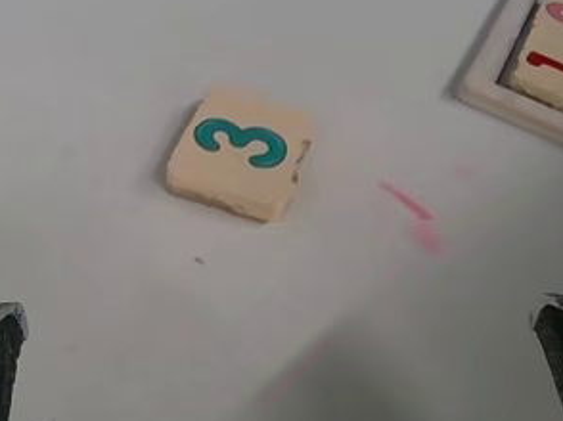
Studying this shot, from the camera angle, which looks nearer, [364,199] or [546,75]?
[364,199]

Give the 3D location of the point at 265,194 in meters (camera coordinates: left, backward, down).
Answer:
(0.004, -0.159, -0.003)

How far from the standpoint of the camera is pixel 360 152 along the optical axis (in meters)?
0.184

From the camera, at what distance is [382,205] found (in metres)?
0.171

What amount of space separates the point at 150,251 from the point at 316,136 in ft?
0.189

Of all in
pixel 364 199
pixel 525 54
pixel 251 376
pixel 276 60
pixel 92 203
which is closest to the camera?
pixel 251 376

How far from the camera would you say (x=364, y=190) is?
17.4 centimetres

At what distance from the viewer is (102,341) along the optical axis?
5.00 inches

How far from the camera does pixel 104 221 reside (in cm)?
14.8

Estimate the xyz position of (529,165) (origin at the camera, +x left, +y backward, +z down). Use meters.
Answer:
(-0.062, -0.196, -0.011)

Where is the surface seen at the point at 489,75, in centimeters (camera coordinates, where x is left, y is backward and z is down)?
(-5.8, -22.1, -3.8)

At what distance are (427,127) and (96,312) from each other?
0.104 m

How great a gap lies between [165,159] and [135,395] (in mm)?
61

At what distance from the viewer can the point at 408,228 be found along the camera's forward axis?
0.551 ft

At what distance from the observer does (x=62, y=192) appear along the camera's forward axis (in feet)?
0.494

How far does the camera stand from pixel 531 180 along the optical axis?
0.628ft

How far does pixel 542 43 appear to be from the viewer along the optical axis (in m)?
0.235

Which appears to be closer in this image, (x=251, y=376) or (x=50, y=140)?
(x=251, y=376)

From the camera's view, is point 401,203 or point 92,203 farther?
point 401,203

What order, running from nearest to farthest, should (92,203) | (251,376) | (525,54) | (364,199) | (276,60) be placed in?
1. (251,376)
2. (92,203)
3. (364,199)
4. (276,60)
5. (525,54)

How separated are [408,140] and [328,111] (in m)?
0.021

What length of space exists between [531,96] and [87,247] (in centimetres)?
13.6
